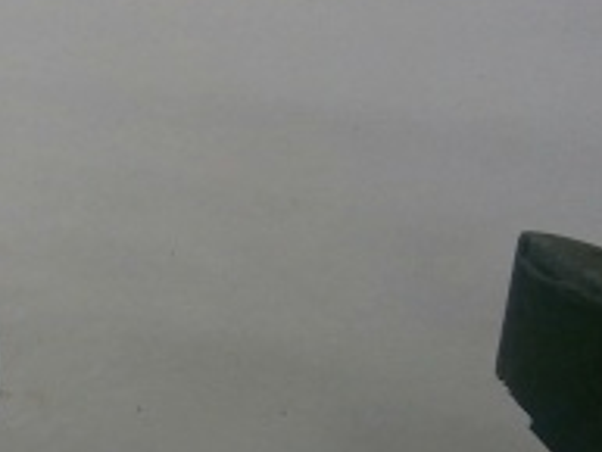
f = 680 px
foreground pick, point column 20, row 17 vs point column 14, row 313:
point column 14, row 313
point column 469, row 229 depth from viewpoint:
16.3 cm
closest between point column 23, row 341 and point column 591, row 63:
point column 23, row 341
